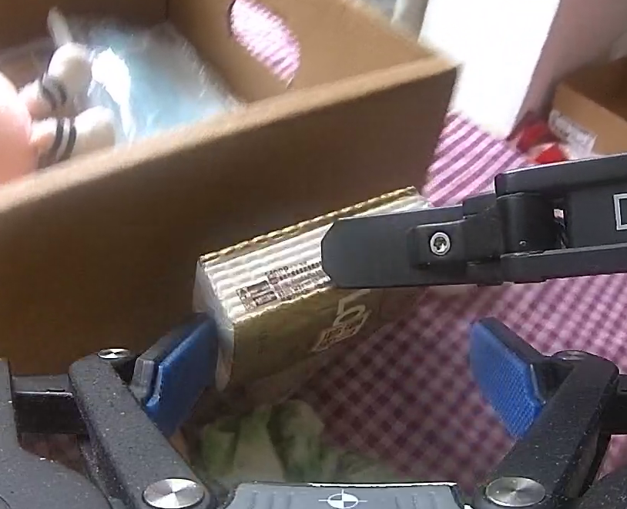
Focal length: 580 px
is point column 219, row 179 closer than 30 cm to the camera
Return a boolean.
True
